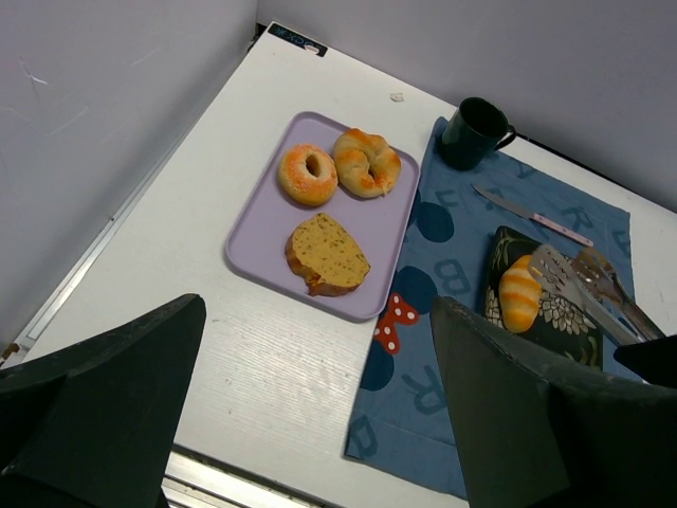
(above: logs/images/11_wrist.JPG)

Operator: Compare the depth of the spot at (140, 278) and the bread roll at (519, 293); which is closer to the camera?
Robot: The spot at (140, 278)
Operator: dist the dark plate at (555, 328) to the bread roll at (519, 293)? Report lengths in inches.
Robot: Around 3.5 inches
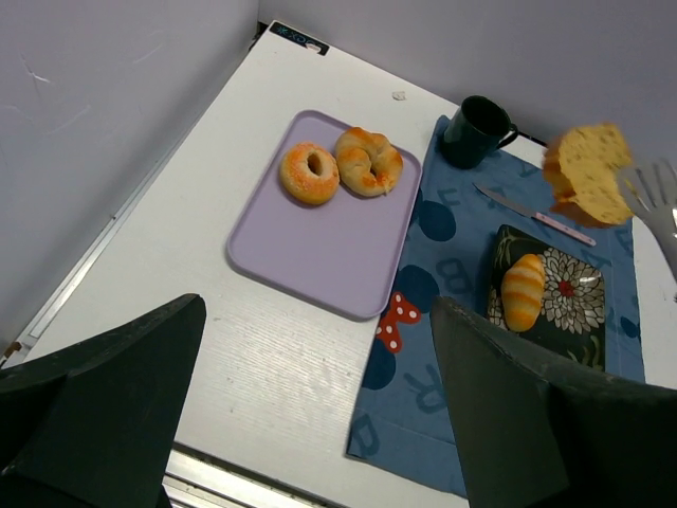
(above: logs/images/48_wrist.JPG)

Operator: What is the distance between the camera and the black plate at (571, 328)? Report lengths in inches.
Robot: Around 23.8 inches
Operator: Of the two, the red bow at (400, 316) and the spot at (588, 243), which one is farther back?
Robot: The spot at (588, 243)
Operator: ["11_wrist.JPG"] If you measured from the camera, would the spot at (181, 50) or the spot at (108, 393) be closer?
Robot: The spot at (108, 393)
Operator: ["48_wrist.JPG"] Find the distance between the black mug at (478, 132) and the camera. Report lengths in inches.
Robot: Around 25.3 inches
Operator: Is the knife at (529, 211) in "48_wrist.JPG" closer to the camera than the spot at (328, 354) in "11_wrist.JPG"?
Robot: No
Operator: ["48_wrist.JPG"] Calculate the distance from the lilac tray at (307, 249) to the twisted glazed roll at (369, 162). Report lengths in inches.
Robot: Around 6.7 inches
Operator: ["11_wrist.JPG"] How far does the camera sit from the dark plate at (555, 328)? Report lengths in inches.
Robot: Around 23.7 inches
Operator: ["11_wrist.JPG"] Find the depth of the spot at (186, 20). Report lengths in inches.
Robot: Around 20.9 inches
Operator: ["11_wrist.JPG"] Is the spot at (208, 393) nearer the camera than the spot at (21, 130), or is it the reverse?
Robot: The spot at (21, 130)
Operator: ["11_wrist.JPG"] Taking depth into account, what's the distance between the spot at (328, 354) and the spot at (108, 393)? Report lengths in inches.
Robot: Around 16.8 inches
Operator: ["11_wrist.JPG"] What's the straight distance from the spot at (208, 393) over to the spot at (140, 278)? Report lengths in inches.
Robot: Around 6.2 inches
